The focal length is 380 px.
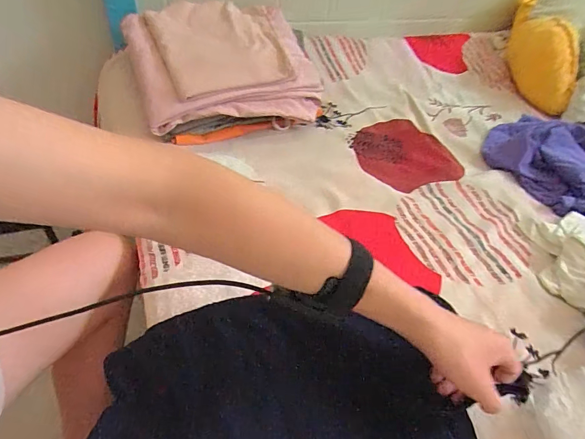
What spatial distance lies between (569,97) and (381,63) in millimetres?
431

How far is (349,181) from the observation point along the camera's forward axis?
0.689 metres

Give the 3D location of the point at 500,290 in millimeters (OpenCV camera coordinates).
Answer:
(299, 103, 546)

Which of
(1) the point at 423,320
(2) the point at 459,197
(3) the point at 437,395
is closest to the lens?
(1) the point at 423,320

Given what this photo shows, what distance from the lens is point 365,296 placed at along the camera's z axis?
0.316 meters

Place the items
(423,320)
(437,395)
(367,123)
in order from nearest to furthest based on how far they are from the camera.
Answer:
(423,320), (437,395), (367,123)

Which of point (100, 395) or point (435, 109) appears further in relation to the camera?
point (435, 109)

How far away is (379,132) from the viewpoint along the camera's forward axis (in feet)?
2.651

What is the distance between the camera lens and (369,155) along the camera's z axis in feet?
2.440

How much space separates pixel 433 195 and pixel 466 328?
0.384 metres

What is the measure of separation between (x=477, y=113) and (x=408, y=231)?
45.1 cm

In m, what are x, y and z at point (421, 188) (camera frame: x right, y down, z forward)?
(0.231, -0.055, 0.690)

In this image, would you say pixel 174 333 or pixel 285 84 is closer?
pixel 174 333

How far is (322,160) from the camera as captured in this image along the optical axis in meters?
0.717

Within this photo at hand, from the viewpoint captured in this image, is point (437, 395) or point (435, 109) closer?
point (437, 395)

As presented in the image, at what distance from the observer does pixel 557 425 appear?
37.7 cm

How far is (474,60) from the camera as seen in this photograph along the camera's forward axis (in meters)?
1.102

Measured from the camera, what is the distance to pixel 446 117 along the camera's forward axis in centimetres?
86.5

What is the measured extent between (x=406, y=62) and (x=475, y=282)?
0.637 metres

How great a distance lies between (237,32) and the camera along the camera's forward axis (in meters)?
0.811

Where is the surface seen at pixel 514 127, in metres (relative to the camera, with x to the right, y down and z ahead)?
(0.467, -0.191, 0.815)

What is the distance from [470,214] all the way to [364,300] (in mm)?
425

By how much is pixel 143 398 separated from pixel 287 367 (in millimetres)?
150
